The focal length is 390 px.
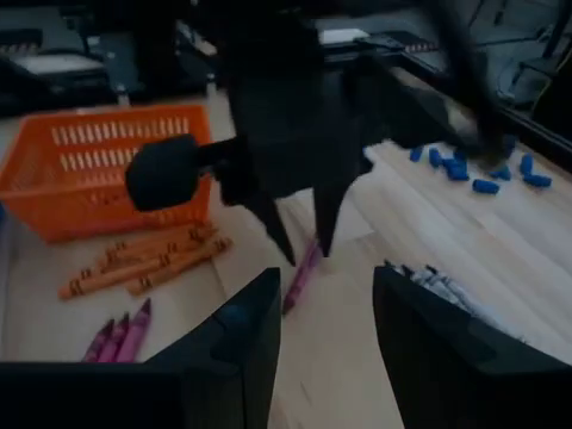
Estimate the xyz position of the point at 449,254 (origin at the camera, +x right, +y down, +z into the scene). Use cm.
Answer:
(13.2, 3.2, 31.2)

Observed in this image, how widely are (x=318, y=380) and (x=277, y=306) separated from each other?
0.16 meters

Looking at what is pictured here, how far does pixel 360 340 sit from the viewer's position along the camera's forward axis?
25.0 cm

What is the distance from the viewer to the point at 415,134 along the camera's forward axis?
22.2 centimetres

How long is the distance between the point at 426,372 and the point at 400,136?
173 millimetres

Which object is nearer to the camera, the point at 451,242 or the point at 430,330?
the point at 430,330

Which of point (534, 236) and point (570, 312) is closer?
point (570, 312)

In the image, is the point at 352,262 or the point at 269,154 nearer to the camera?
the point at 269,154

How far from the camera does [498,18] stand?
377.2 centimetres

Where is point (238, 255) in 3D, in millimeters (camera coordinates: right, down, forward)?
(-36, 32, 300)

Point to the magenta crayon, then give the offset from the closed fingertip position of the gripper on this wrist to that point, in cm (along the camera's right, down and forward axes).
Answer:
[302,274], offset (0.0, 2.5, 17.3)

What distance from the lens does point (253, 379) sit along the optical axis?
67 mm

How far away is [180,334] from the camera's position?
0.813 feet

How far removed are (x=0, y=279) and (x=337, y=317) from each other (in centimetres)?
23.6

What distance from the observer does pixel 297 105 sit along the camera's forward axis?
6.90 inches

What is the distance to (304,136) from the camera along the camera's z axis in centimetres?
16.6

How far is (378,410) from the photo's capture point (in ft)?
0.71

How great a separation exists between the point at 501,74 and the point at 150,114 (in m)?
3.11
